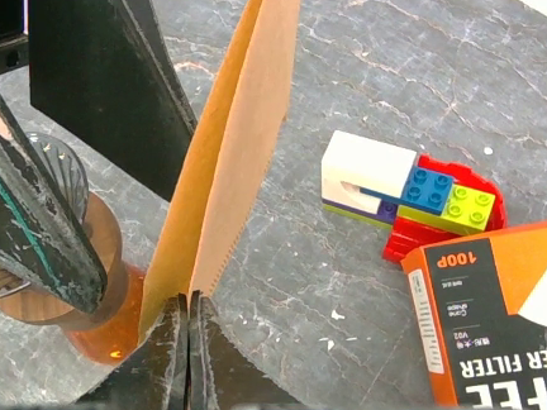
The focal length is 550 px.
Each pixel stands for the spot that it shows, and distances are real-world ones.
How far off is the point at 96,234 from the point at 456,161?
12.97 inches

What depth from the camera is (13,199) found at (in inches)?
4.37

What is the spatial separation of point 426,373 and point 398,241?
0.106 m

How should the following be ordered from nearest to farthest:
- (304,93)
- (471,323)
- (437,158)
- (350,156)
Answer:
1. (471,323)
2. (350,156)
3. (437,158)
4. (304,93)

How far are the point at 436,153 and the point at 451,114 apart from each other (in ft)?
0.150

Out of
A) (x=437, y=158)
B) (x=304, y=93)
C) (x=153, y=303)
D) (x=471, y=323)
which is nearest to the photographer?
(x=153, y=303)

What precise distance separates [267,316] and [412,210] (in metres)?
0.144

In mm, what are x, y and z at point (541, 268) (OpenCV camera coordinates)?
(174, 43, 384)

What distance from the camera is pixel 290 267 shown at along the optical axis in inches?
18.93

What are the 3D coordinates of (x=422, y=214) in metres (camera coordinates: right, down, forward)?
(0.113, 0.008, 0.445)

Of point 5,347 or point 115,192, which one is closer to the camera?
point 5,347

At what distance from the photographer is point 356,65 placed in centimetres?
58.0

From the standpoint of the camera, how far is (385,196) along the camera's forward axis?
444mm

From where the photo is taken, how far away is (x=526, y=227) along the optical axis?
1.309 feet

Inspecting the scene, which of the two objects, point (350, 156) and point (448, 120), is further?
point (448, 120)

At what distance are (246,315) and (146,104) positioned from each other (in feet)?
1.109

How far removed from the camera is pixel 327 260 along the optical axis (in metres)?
0.481

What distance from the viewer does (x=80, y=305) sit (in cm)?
12.2

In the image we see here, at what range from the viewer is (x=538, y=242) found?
1.271 feet

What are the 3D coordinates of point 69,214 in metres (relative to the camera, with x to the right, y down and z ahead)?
(-0.044, 0.002, 0.114)

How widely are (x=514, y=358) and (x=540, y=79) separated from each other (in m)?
0.294

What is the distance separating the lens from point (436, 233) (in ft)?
1.485

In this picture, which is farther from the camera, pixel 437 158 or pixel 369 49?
pixel 369 49
